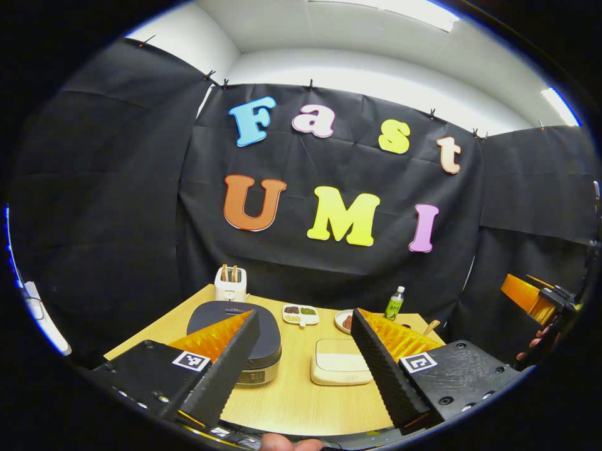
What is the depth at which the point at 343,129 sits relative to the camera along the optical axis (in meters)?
0.897

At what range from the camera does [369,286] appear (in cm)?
97.2

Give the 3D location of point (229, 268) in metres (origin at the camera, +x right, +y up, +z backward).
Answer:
(-0.299, -0.200, -0.775)

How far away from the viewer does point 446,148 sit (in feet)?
2.778

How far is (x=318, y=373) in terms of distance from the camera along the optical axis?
0.344 metres

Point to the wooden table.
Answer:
(289,401)

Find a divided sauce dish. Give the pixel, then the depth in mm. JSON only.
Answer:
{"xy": [300, 314], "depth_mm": 738}

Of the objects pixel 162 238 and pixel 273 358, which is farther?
pixel 162 238

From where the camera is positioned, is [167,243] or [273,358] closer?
[273,358]

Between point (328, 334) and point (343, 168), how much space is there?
827 mm

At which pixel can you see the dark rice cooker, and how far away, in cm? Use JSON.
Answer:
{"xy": [269, 339], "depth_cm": 34.0}

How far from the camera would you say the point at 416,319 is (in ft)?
2.403

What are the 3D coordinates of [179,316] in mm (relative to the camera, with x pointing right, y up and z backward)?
(-439, -359, -546)

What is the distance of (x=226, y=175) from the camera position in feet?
3.047

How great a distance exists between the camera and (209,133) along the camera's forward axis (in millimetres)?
898

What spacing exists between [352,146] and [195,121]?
885 millimetres

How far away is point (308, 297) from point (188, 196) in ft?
2.812

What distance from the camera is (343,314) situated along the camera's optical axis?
0.768m

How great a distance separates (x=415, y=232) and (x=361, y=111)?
2.583 feet

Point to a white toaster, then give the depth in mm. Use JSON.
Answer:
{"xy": [230, 285], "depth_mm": 627}

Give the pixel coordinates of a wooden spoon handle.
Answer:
(432,326)
